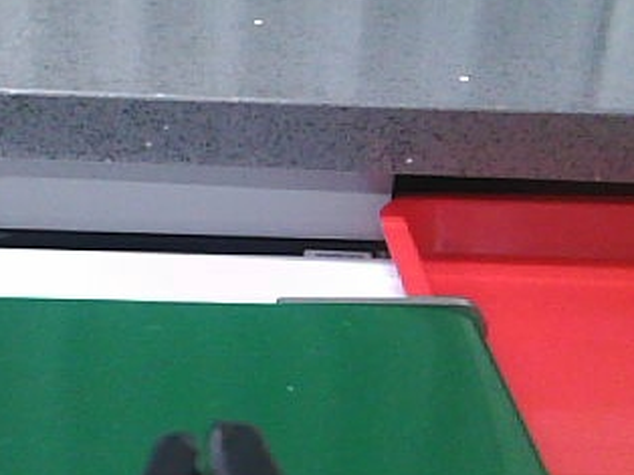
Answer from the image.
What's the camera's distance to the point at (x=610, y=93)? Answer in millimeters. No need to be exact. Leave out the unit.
557
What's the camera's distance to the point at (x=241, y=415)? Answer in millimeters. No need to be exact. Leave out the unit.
314
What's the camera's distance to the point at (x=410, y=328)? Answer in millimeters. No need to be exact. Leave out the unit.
369
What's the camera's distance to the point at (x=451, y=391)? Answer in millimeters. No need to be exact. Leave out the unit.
336
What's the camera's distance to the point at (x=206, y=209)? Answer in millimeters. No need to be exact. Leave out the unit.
560
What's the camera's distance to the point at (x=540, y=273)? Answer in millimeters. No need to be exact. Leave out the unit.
564
